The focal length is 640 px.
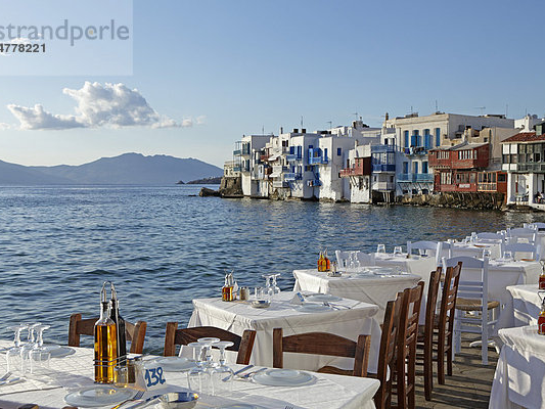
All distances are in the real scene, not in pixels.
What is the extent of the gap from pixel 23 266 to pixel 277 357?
24.3m

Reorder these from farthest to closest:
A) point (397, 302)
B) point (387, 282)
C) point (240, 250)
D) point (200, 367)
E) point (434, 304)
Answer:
point (240, 250)
point (387, 282)
point (434, 304)
point (397, 302)
point (200, 367)

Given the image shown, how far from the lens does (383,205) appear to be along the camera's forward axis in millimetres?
74943

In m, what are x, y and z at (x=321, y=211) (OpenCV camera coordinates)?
(5.23, 0.71, 68.47)

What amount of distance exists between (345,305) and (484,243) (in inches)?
283

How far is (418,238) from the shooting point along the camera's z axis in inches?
1492

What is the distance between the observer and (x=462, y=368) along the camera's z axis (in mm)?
6859

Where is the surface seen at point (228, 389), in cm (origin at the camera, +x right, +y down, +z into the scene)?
(-22, 91, 319)

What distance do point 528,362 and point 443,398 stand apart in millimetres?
1521

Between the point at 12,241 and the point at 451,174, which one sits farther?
the point at 451,174

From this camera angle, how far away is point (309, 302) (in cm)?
598

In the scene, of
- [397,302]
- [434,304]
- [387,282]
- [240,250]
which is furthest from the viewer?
[240,250]

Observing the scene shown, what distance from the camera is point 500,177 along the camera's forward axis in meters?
60.4

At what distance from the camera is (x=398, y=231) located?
142ft

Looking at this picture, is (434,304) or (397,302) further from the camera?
(434,304)

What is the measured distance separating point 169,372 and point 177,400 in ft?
2.34

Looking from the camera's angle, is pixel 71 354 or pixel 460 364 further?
pixel 460 364

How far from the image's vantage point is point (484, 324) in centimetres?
716

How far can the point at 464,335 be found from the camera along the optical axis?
840 cm

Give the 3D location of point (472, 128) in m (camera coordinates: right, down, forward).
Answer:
(21.44, -8.15, 68.46)

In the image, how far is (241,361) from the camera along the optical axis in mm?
3831

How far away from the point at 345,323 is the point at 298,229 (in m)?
41.5

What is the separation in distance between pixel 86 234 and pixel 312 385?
4148cm
